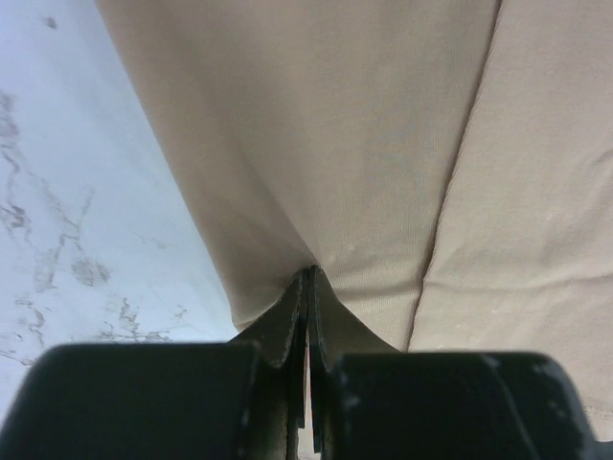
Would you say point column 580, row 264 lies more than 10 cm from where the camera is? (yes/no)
Yes

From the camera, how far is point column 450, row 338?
By my estimate, point column 450, row 338 is 17.2 cm from the camera.

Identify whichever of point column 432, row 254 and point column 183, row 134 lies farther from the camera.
Comparing point column 183, row 134 and point column 432, row 254, the more distant object is point column 432, row 254.

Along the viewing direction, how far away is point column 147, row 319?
The distance between the lens and point column 147, row 319 is 15.6 cm.

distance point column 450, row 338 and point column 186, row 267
The distance separating point column 450, row 338 and point column 186, row 267 is roughly 12.1 cm.

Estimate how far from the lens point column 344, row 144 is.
Looking through the camera, point column 344, row 144 is about 12.5 cm away.

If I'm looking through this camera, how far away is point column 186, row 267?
The depth at point column 186, row 267 is 14.5 cm.

